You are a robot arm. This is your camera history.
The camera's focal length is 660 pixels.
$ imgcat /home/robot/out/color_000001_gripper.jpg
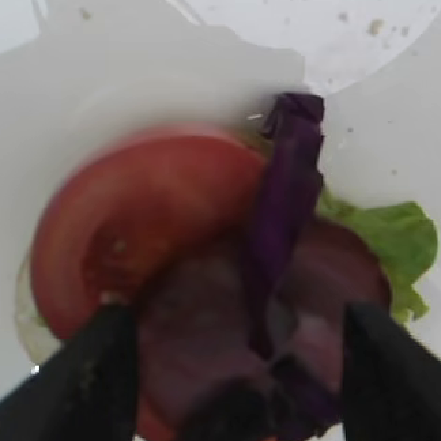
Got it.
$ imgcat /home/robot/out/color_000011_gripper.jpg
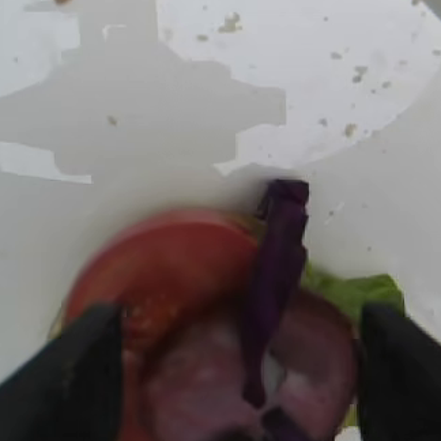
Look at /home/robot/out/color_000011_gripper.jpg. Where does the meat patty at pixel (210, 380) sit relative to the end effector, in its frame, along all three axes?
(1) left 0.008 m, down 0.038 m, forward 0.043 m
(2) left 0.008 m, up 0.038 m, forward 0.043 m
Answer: 1
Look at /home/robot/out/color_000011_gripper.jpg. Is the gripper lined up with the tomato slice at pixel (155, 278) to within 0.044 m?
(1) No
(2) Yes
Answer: 2
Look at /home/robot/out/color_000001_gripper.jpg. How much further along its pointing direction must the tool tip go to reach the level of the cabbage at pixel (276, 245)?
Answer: 0.023 m.
